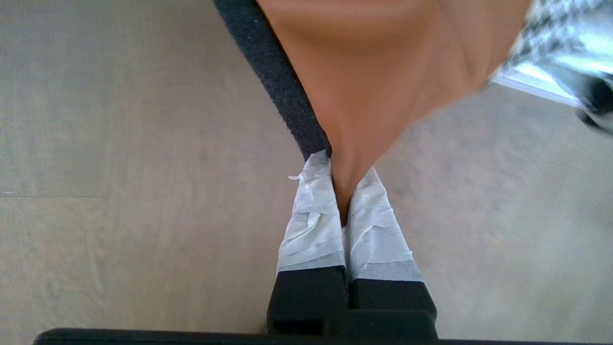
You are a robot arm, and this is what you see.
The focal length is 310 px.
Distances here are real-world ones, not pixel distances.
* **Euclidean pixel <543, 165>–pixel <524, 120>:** 13.1 cm
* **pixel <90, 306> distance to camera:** 36.3 cm
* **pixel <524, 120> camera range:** 56.6 cm
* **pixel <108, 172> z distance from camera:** 32.8 cm
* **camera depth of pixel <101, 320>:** 37.3 cm
